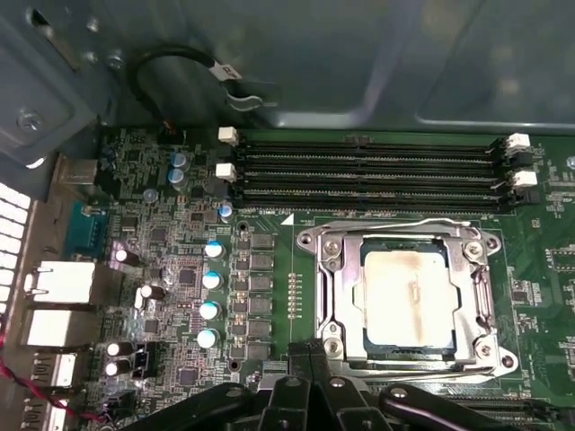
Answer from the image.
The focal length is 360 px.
depth to the seated chip at (409, 292) ... 16.5 cm
the spot at pixel (413, 268) depth ... 16.8 cm
lens-to-spot at pixel (505, 83) distance ... 16.0 cm
front-most of the spot at pixel (194, 240), the spot at pixel (33, 138) ... The spot at pixel (33, 138)
the spot at pixel (214, 260) depth estimate ... 17.6 cm
the spot at pixel (555, 78) distance from viewpoint ... 15.6 cm
